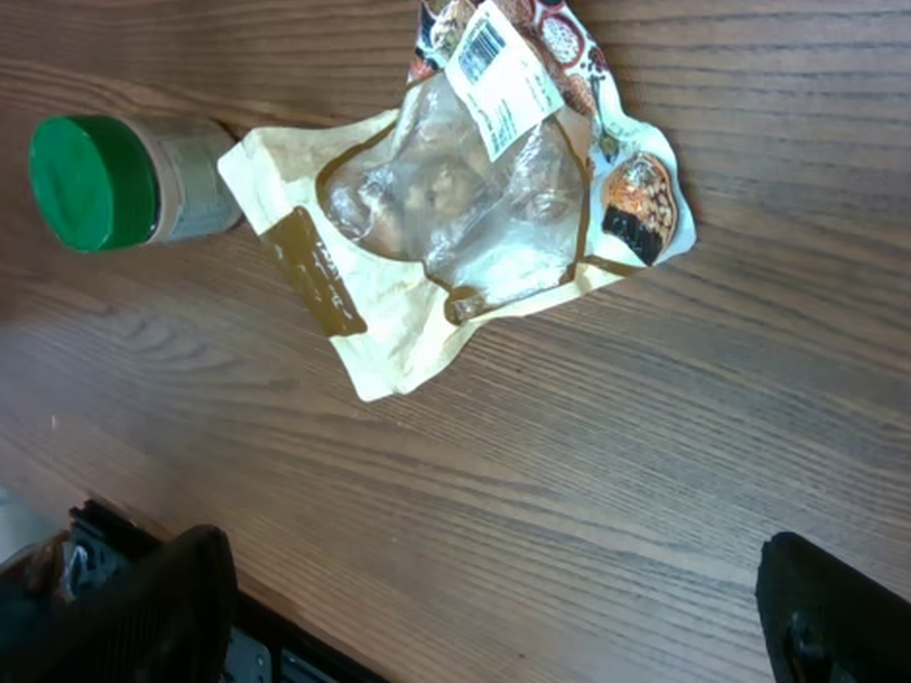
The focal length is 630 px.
lateral/vertical alignment correction for the barcode label at pixel (501, 64)
No need to be exact. Answer in a sentence.
Move 5 millimeters left and 64 millimeters up to align with the barcode label at pixel (501, 64).
Along the tool's pointing axis, how far past the tip is the barcode label at pixel (501, 64)? No need to be exact. Tell me briefly.
That'd be 192 millimeters.
